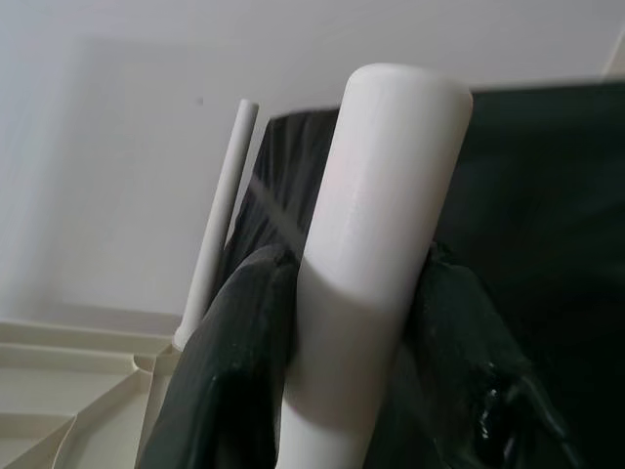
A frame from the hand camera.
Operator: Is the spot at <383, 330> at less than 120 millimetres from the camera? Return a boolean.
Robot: true
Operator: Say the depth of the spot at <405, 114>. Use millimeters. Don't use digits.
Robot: seventy-five millimetres
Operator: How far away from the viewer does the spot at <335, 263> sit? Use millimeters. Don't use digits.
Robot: seventy-eight millimetres
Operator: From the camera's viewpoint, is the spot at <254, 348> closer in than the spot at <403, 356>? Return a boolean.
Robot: true
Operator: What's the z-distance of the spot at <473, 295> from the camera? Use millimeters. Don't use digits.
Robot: sixty-nine millimetres
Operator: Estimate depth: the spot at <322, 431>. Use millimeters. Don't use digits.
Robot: eighty millimetres
